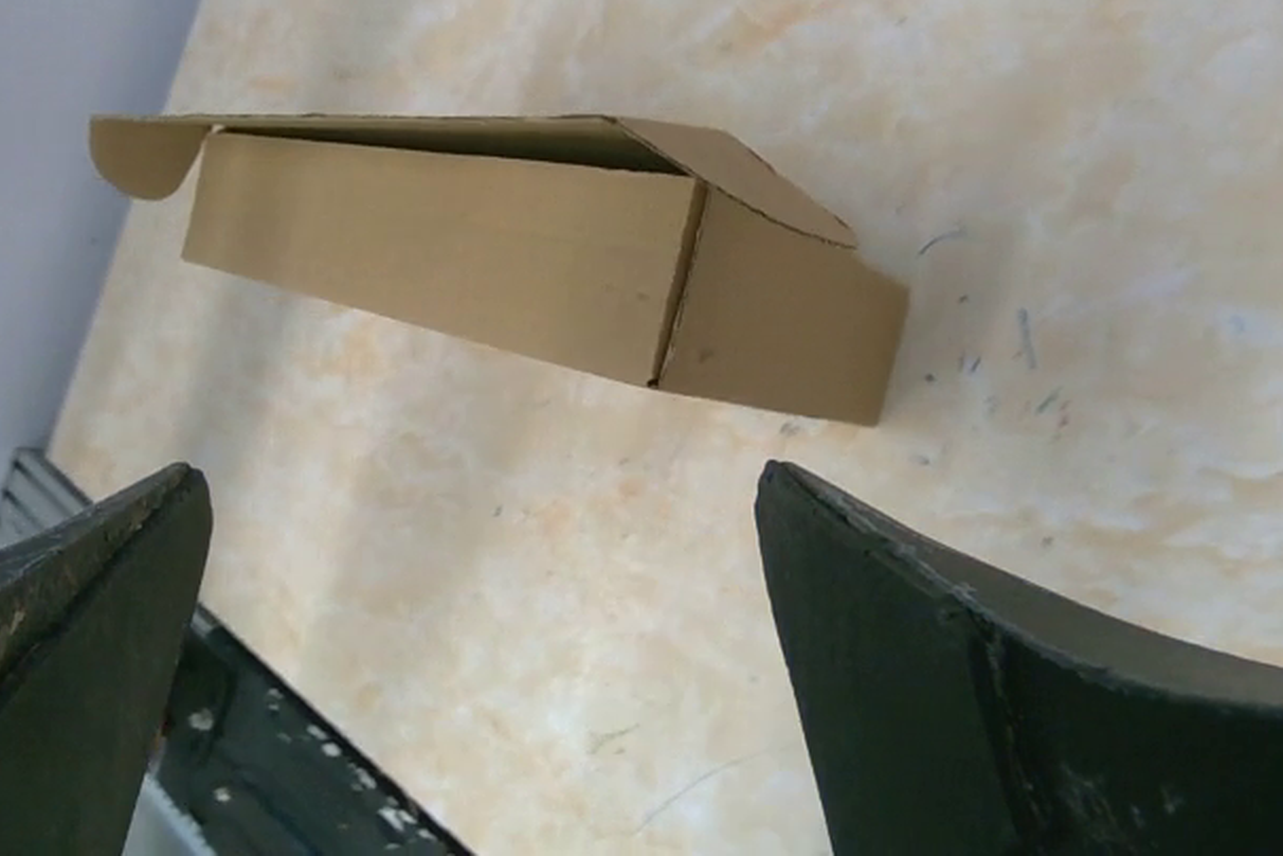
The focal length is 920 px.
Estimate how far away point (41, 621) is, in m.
0.093
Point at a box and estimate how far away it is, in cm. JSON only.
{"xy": [595, 242], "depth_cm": 26.8}
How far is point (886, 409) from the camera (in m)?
0.388
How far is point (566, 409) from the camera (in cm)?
49.0
